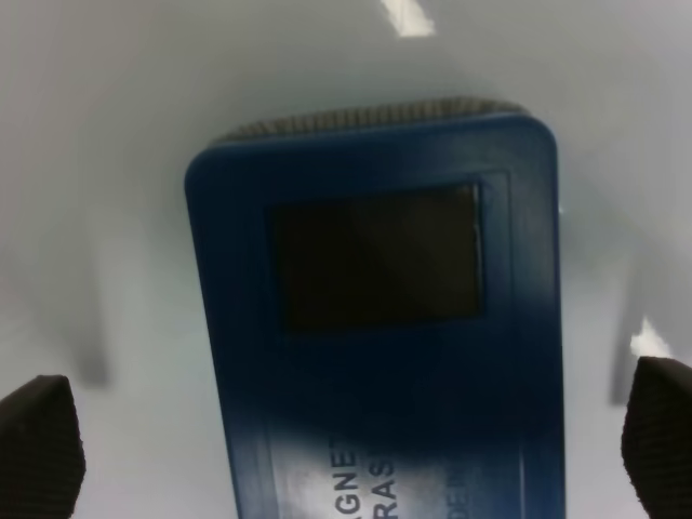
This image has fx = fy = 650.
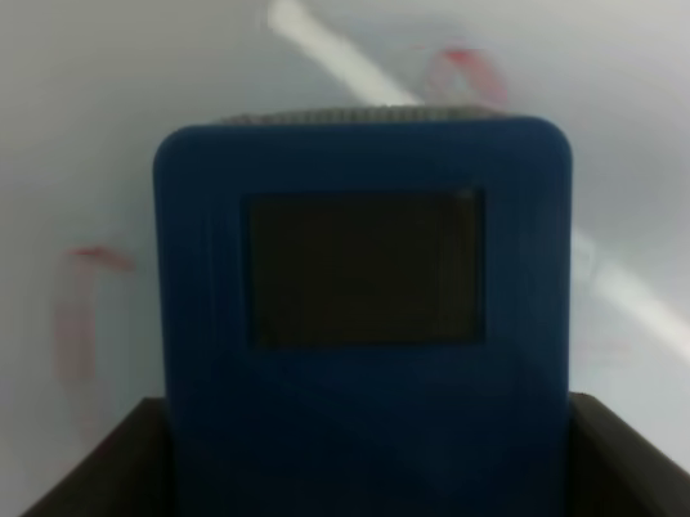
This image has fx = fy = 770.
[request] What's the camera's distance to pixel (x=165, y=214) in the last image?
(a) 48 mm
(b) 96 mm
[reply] b
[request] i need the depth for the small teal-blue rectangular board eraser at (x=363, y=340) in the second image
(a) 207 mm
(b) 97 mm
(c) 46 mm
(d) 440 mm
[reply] b
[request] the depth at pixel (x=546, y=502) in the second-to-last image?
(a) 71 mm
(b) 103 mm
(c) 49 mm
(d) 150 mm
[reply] b
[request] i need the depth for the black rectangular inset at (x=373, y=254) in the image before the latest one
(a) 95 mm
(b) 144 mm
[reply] a
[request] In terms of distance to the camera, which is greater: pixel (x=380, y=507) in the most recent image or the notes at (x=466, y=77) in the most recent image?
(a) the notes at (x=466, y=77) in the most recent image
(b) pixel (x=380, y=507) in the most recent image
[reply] a
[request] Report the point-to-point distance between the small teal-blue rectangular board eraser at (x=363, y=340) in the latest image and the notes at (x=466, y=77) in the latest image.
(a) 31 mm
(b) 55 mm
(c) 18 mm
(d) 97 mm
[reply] b
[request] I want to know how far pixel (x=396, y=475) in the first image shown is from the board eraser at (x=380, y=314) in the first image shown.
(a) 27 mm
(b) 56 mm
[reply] a
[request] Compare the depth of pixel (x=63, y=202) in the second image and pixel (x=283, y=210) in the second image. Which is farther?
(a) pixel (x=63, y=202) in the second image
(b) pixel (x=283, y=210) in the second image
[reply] a
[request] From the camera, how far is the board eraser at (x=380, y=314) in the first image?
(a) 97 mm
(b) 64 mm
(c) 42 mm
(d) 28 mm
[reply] a
